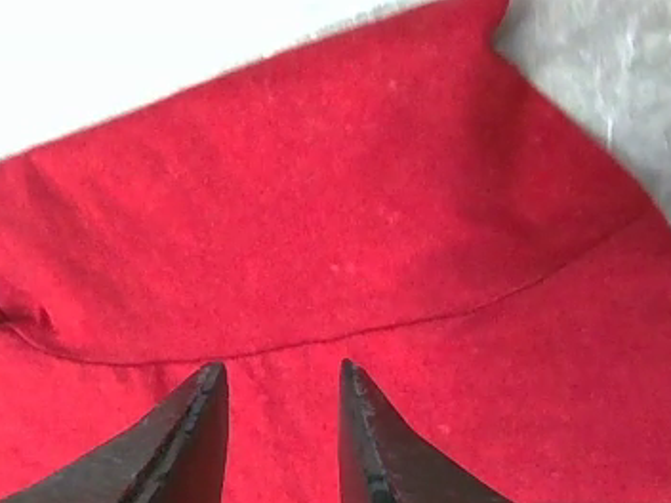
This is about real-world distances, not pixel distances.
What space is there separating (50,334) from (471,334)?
0.464 ft

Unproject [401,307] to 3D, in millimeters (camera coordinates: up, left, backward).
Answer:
(-17, -19, -222)

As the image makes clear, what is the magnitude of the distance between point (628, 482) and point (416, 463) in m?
0.147

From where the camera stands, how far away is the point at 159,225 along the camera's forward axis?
0.778ft

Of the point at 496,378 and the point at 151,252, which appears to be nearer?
the point at 496,378

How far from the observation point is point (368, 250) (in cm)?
22.1

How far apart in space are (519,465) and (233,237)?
0.110 m

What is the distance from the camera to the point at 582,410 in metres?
0.214

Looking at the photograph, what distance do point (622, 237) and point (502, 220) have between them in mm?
32

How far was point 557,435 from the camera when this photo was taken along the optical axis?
217 millimetres

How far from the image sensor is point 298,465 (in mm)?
238

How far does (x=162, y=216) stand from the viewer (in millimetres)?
236

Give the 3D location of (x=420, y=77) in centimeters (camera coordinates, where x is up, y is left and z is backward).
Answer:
(4.7, -2.3, -20.7)

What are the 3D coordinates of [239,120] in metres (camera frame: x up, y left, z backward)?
(0.038, 0.029, -0.223)

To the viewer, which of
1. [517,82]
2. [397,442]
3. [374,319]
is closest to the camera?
[397,442]

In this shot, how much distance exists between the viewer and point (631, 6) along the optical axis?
19.9 centimetres

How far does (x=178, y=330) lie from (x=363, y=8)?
0.374 feet

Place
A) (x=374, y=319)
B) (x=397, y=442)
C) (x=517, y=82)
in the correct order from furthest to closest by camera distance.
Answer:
(x=374, y=319) → (x=517, y=82) → (x=397, y=442)

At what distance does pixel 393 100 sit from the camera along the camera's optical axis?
21.0 centimetres

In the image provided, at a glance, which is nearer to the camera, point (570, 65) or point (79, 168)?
point (570, 65)

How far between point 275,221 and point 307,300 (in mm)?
26

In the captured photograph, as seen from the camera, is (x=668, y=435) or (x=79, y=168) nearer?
(x=668, y=435)

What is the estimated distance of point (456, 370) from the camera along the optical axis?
0.221m
